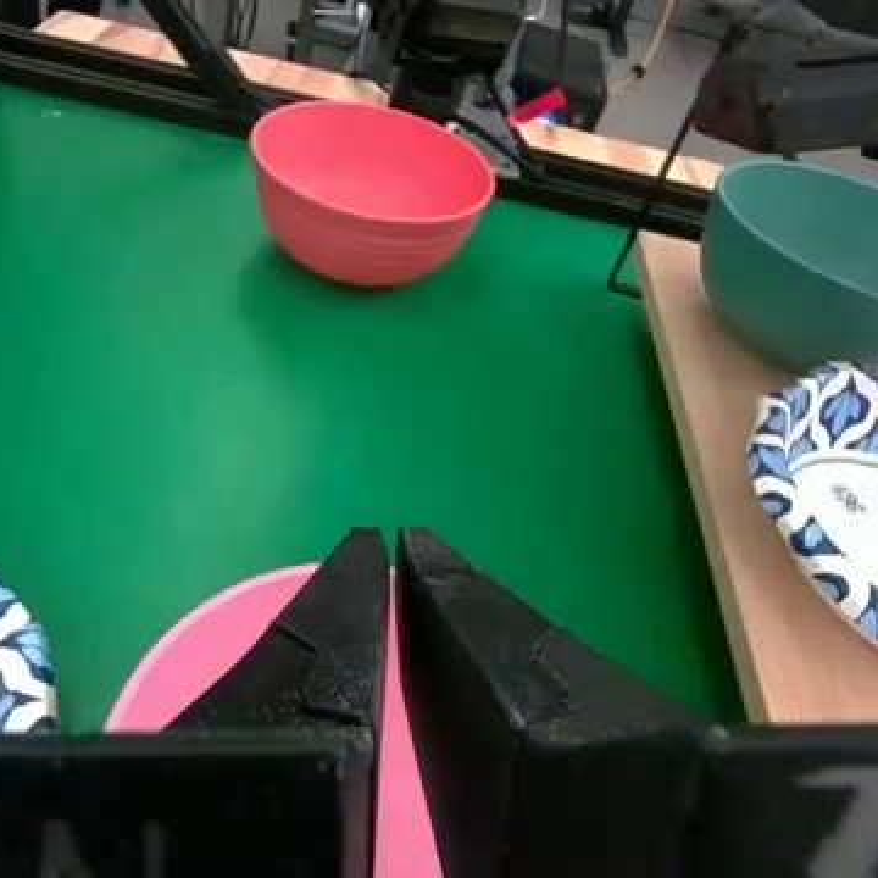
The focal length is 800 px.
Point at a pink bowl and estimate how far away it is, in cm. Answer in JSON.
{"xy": [374, 184], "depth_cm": 54.0}
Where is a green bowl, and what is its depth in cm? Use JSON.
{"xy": [818, 281], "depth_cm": 36.7}
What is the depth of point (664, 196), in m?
0.638
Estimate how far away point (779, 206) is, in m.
0.461
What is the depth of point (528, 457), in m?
0.411
